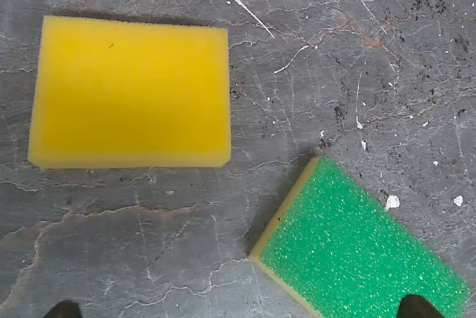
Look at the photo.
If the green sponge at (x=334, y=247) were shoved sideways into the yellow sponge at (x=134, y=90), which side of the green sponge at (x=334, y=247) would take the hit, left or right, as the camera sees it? left
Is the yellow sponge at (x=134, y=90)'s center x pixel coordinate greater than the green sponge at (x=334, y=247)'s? no
